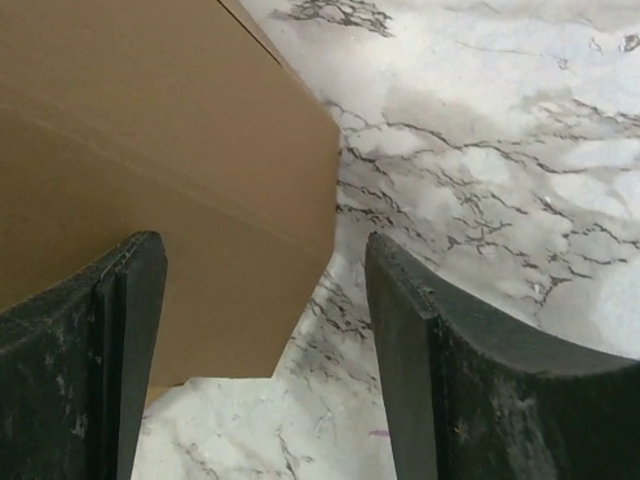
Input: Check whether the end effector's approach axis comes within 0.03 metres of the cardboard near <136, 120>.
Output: no
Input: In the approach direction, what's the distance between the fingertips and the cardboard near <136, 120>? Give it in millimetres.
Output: 20 millimetres
